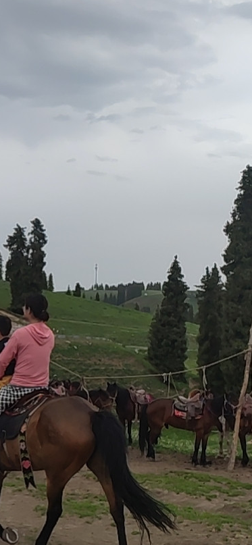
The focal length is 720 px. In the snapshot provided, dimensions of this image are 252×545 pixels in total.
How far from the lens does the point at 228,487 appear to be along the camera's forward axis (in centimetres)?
1475

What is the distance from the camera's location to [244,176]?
155 ft

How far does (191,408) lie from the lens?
1940 centimetres

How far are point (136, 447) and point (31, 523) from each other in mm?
12814

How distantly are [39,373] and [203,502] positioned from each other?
238 inches

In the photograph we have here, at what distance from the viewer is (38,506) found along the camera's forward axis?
11.3 metres

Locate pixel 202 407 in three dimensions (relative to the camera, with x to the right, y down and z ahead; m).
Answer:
(2.09, 3.71, 19.38)

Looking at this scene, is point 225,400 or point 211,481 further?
point 225,400

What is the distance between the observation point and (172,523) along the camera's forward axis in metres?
7.85

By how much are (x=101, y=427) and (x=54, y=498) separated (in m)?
0.99

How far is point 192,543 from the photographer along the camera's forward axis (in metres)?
9.65

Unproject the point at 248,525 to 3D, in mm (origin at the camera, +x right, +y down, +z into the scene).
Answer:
(1903, 3935, 10836)

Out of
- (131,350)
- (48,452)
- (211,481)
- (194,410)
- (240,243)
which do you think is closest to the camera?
(48,452)

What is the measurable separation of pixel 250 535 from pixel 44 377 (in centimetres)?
424

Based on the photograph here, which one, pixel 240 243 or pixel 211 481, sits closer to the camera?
pixel 211 481

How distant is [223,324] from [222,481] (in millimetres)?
28971

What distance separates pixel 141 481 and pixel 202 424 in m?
4.89

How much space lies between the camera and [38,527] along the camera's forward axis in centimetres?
996

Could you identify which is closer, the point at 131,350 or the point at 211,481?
the point at 211,481

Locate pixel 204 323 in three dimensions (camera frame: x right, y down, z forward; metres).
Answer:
(5.70, 3.80, 51.82)

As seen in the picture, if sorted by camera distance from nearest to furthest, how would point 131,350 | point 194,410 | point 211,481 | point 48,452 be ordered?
1. point 48,452
2. point 211,481
3. point 194,410
4. point 131,350

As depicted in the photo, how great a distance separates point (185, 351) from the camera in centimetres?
5344

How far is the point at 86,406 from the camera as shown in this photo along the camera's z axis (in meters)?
8.02
